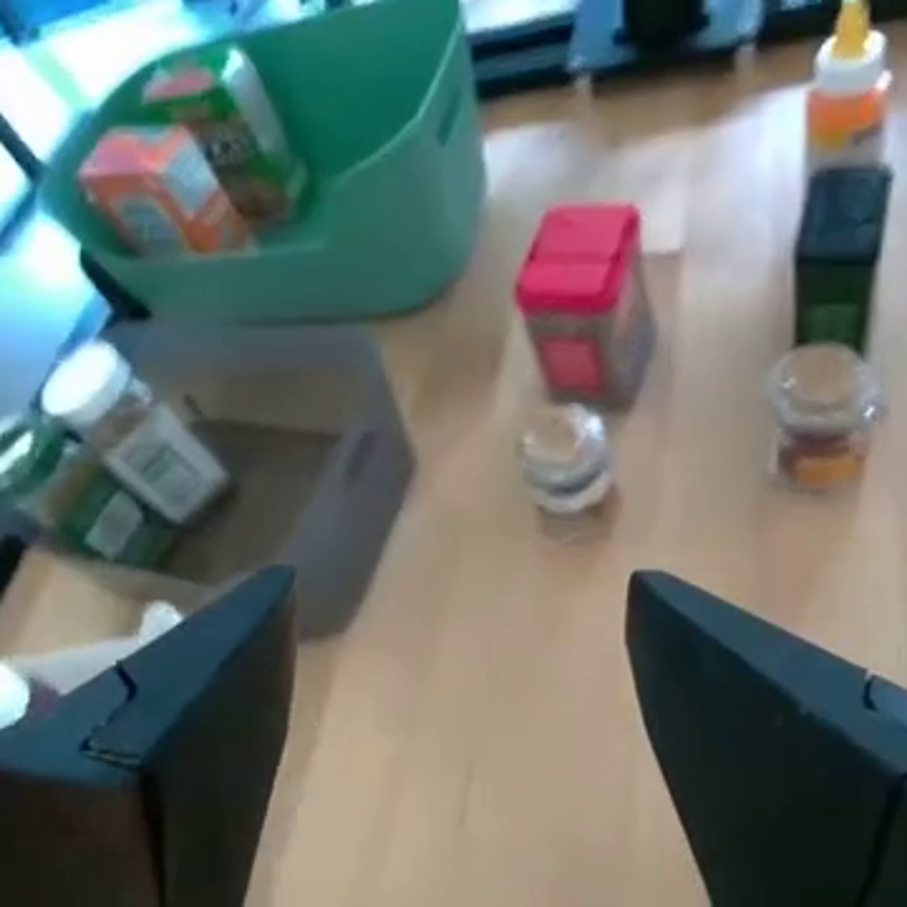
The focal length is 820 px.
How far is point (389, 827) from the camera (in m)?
0.336
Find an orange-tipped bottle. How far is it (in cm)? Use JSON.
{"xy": [850, 61], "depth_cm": 36.1}
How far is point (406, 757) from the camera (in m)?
0.351
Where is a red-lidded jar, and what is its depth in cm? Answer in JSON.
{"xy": [583, 290], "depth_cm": 36.0}
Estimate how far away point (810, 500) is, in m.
0.352
